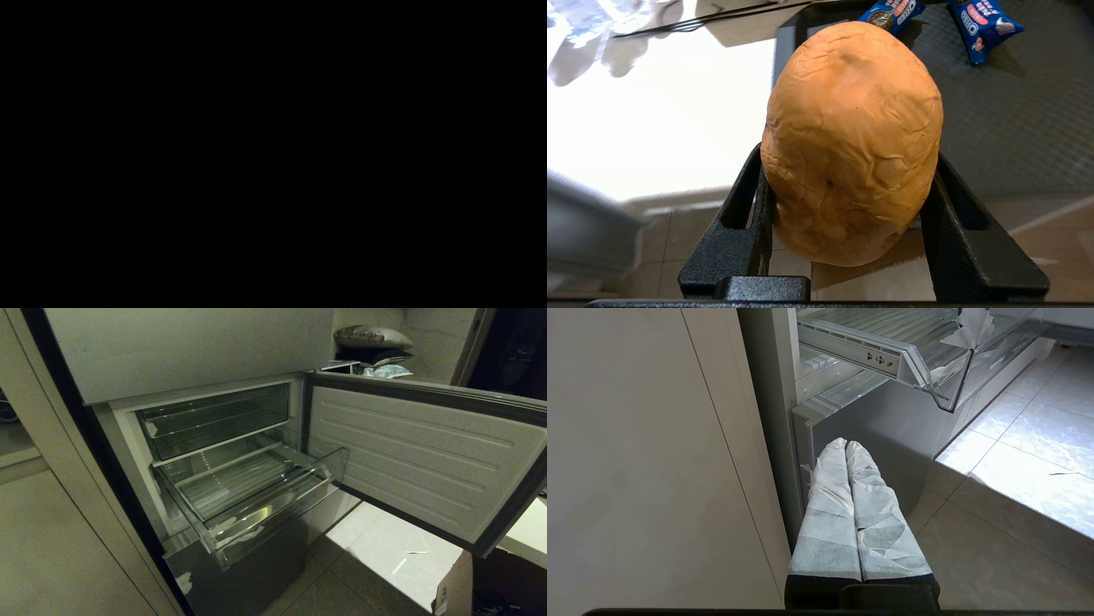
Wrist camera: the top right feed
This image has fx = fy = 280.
What's the range from the camera to the spot at pixel <567, 76>, in centimeters? 39.0 cm
How far does the spot at pixel <563, 167> lie from the point of view of this shot, in centimeters? 32.8 cm
The spot at pixel <957, 162> and the spot at pixel <577, 80>: which is further from the camera? the spot at pixel <577, 80>
camera to the spot at pixel <571, 67> distance pls
[centimeters] 39.6 cm
Could you work out the distance between the spot at pixel <957, 162> and the spot at pixel <577, 80>, in centimeters? 51.0 cm
Can you tell how far the spot at pixel <610, 185> is from the camera, in centimeters? 31.5 cm
the depth at the spot at pixel <753, 125>, in centimeters? 33.3 cm
